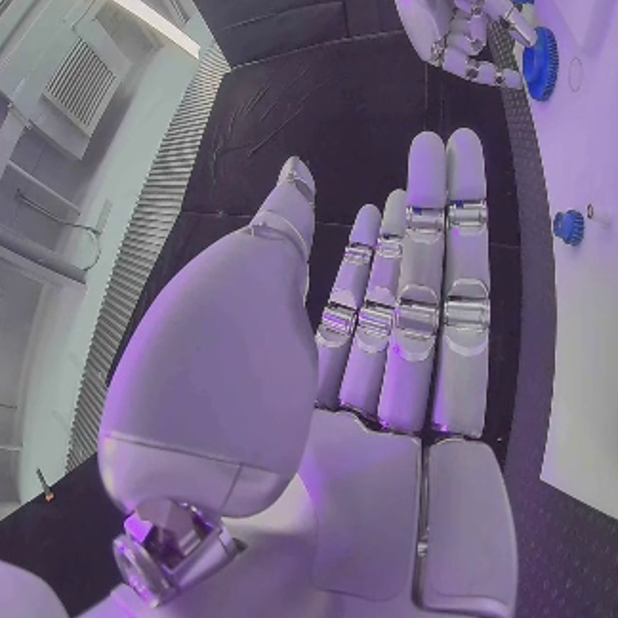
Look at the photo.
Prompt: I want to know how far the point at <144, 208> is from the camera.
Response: That's 1.21m.

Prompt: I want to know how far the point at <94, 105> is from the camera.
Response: That's 1.23m.

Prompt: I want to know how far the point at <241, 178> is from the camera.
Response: That's 0.95m.

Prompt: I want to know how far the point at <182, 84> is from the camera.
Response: That's 1.36m.

